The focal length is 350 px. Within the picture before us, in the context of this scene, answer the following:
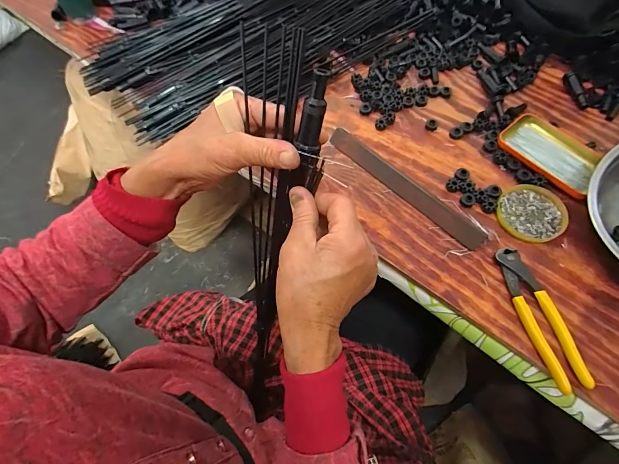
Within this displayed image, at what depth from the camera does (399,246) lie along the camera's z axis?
1.516ft

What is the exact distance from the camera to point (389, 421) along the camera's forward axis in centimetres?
43.8

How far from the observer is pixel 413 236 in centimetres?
46.8

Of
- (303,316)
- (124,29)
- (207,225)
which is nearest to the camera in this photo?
(303,316)

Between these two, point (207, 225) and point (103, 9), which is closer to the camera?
point (103, 9)

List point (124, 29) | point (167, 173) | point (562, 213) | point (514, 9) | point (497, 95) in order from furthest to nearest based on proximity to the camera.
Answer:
point (124, 29) → point (514, 9) → point (497, 95) → point (562, 213) → point (167, 173)

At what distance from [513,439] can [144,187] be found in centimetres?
112.6

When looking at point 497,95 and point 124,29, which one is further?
point 124,29

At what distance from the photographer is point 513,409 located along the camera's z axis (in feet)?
3.15

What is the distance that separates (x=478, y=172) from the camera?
0.51 m

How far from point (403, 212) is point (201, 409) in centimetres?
35.8

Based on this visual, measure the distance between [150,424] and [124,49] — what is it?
67.7 centimetres

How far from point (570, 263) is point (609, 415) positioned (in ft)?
0.56

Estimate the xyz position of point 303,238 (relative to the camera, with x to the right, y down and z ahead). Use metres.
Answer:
(-0.004, 0.005, 0.277)

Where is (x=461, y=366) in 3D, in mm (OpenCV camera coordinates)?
(451, 401, 1031)

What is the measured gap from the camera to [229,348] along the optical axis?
0.51m

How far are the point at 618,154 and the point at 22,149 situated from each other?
7.862ft

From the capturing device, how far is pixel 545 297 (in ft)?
1.33

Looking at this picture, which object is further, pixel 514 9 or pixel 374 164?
pixel 514 9

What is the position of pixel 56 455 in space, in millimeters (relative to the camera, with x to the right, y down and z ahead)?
(-140, 124, 191)

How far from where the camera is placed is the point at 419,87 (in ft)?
1.95

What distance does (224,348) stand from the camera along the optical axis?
518 millimetres

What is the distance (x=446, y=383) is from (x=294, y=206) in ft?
3.19
